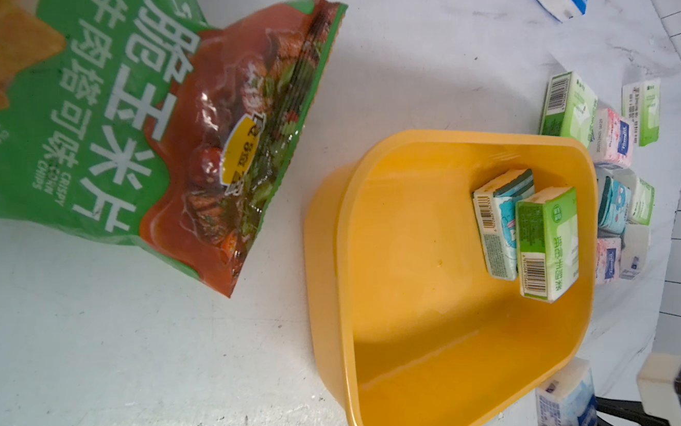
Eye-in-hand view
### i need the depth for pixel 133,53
Around 114 mm.

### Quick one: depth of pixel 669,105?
Around 521 mm.

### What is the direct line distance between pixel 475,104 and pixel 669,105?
Around 487 mm.

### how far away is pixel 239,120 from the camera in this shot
Around 131 mm.

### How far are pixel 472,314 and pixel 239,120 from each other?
Around 239 mm.

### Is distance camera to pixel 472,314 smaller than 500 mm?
Yes.

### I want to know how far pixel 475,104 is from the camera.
Around 279 mm.

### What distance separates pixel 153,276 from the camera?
Around 168 mm.

